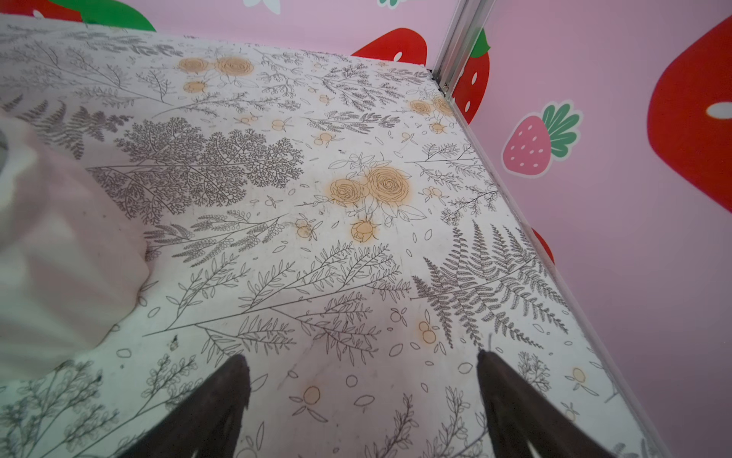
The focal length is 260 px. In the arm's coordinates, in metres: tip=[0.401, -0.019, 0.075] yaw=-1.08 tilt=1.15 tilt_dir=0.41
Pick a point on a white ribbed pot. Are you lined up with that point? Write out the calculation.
White ribbed pot: at (59, 257)
Spot straight below the gripper: (341, 395)
Error right in the image ≈ -0.125 m
Error up in the image ≈ 0.034 m
Image right, in the arm's axes = (cos(yaw), sin(yaw)) = (cos(-1.08), sin(-1.08)) = (0.471, -0.882)
Image up, in the arm's axes = (-sin(yaw), cos(yaw)) = (0.882, 0.471)
Move = error right · image right + error up · image up = -0.125 · (0.471, -0.882) + 0.034 · (0.882, 0.471) = (-0.029, 0.126) m
Target = tip + move = (0.401, -0.019) + (-0.029, 0.126) = (0.372, 0.107) m
Length of the move = √((-0.029)² + 0.126²) = 0.129 m
Lined up (within 0.02 m)? 0.129 ≥ 0.02, so no
